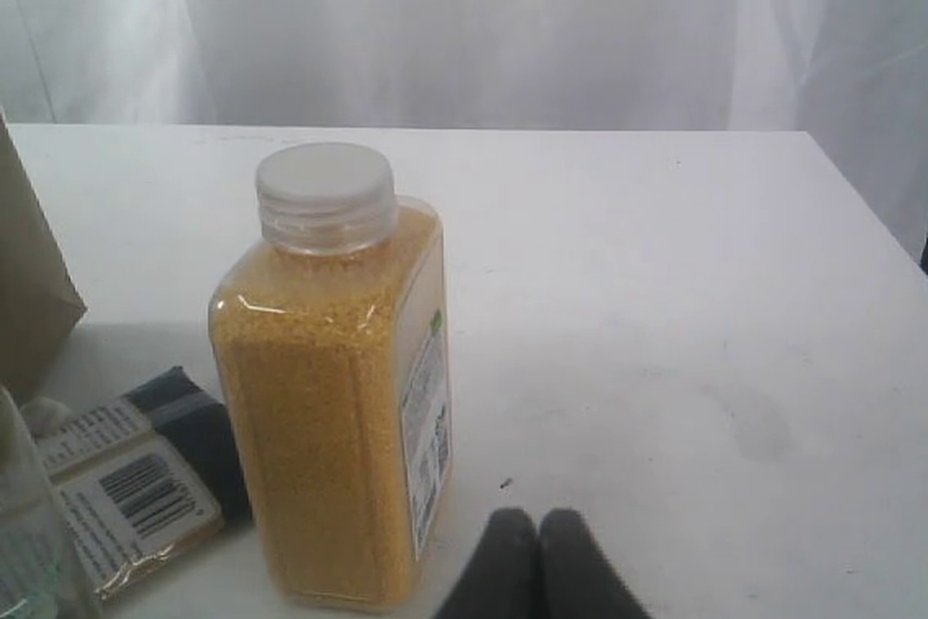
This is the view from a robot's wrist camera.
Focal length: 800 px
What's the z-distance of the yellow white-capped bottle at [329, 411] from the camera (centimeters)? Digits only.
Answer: 24
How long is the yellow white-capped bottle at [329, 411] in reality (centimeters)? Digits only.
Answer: 16
